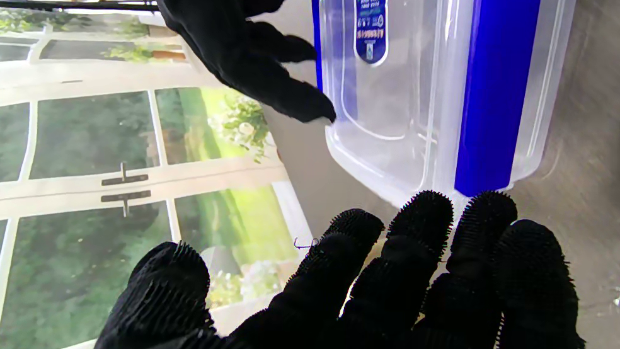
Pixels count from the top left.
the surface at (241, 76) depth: 0.160 m
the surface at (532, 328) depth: 0.084 m
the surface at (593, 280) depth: 0.166 m
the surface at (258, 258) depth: 0.546 m
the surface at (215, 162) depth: 0.644 m
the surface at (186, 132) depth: 0.674 m
